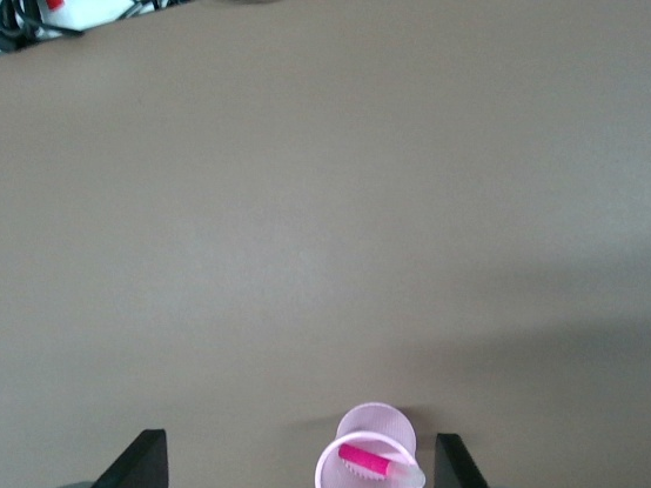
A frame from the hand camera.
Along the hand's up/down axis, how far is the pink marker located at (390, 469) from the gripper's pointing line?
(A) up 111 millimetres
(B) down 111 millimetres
(B) down 111 millimetres
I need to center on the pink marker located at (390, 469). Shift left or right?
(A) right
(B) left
(A) right
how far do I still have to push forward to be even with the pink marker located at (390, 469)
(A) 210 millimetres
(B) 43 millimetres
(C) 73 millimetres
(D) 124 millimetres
(A) 210 millimetres
